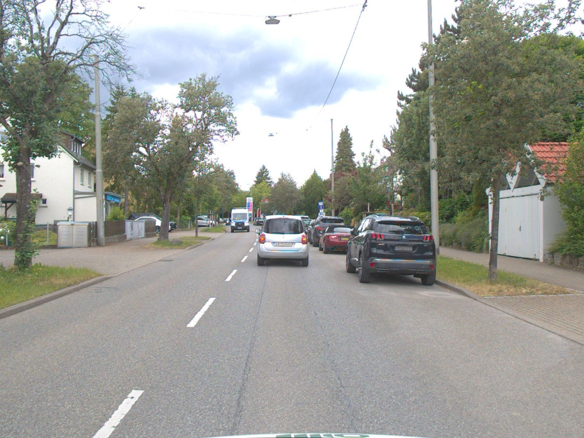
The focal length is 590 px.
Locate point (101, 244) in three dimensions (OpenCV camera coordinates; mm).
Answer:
(-9467, 1198, 29340)

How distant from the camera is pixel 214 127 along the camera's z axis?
3199 centimetres

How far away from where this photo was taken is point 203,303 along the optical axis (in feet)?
35.0

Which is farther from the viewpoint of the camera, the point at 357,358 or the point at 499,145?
the point at 499,145

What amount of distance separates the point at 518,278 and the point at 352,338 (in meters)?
8.34

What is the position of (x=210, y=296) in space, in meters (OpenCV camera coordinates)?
(-1.59, 1.45, 11.54)

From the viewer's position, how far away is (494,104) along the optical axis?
12473mm

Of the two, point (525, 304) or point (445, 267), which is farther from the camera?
point (445, 267)

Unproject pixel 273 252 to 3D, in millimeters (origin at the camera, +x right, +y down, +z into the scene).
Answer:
(-558, 961, 17902)

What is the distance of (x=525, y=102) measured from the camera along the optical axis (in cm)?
1347

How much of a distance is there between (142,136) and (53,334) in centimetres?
2798

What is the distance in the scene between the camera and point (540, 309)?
1040 cm

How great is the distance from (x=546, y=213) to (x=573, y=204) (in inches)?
69.7

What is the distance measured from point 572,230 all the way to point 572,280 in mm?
3580

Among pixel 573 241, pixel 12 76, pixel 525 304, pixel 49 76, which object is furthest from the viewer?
pixel 573 241

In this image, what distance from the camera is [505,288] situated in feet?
42.9

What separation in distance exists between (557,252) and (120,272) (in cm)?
1322

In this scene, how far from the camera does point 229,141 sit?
30955 millimetres

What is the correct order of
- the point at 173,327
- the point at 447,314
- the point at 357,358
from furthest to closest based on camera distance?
the point at 447,314, the point at 173,327, the point at 357,358

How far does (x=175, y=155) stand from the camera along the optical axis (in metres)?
29.7

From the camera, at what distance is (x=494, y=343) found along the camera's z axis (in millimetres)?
7616

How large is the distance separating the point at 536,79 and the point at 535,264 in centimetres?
757

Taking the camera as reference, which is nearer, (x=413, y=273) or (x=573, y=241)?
(x=413, y=273)
